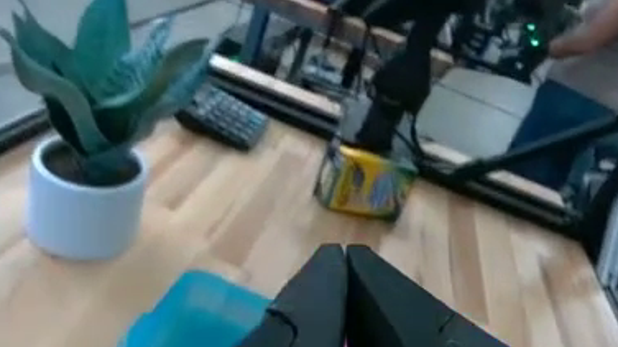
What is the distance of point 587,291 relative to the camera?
0.723m

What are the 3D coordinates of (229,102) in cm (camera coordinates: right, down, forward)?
(-12.1, -10.7, 80.6)

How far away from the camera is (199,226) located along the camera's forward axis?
22.25 inches

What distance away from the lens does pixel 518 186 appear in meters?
0.916

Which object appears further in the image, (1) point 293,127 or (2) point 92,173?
(1) point 293,127

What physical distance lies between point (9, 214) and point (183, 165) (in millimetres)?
218

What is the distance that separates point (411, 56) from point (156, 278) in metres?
0.489

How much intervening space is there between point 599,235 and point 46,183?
2.556ft

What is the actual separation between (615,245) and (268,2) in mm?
1392

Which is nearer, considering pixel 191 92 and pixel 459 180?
pixel 191 92

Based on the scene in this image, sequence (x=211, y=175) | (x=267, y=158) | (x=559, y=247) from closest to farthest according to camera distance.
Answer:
(x=211, y=175), (x=267, y=158), (x=559, y=247)

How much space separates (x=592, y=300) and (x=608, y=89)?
162.2 centimetres

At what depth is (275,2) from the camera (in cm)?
182.7

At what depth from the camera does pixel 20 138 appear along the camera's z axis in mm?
574

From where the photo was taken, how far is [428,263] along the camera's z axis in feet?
2.134

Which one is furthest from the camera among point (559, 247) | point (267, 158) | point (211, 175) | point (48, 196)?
point (559, 247)

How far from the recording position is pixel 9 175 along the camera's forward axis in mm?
531

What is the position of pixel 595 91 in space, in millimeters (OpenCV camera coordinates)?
(1114, -320, 2069)

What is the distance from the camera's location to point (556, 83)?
2147mm

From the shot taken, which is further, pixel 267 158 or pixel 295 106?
pixel 295 106

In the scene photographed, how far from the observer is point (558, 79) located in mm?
2141

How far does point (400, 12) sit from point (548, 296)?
18.71 inches

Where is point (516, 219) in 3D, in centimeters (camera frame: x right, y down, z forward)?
(33.2, 7.4, 85.2)
